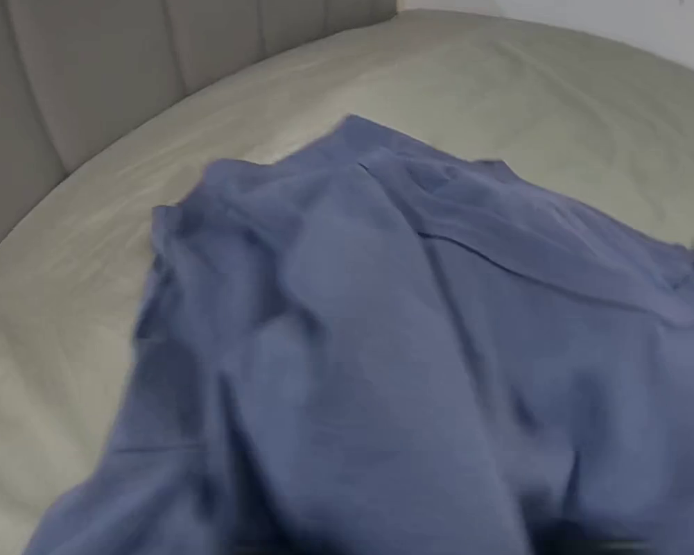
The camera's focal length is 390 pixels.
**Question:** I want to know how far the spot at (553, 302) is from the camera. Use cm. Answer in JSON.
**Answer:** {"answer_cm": 15.2}

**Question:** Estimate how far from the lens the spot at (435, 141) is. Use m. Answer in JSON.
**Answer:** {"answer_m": 0.232}

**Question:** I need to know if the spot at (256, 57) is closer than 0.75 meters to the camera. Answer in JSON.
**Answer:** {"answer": true}

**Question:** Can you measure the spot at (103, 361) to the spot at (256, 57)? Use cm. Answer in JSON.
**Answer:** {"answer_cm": 48.5}

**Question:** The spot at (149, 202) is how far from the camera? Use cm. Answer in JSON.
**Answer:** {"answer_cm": 23.0}

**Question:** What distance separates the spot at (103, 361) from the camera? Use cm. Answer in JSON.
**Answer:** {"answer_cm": 14.1}

